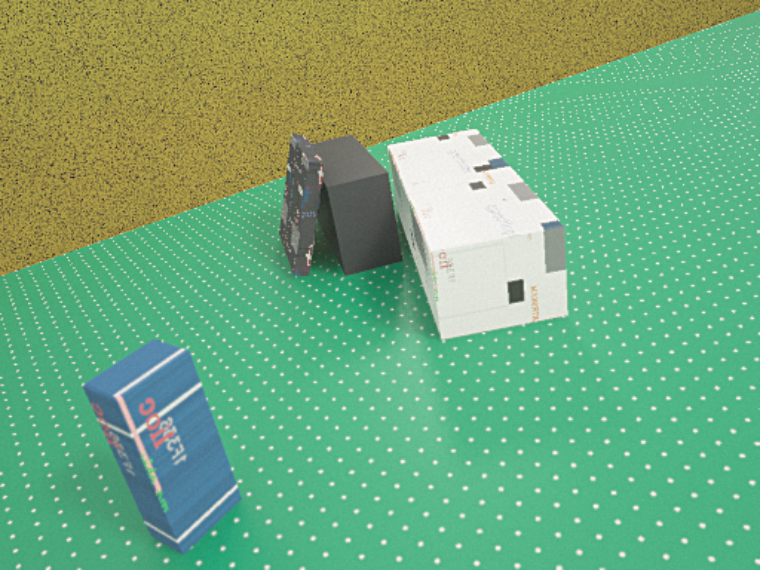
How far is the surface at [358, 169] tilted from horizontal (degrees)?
0
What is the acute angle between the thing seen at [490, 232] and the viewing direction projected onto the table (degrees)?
1
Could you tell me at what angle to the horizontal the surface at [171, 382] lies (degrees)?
90
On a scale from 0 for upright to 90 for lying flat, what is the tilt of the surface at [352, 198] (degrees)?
0
